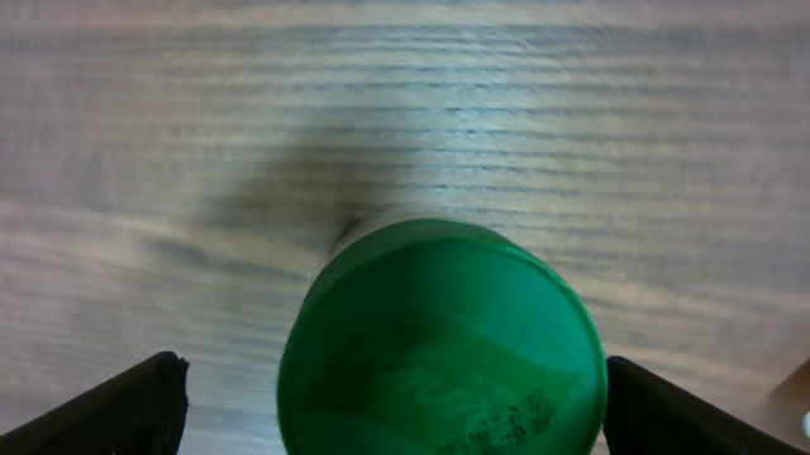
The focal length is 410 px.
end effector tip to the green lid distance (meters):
0.029
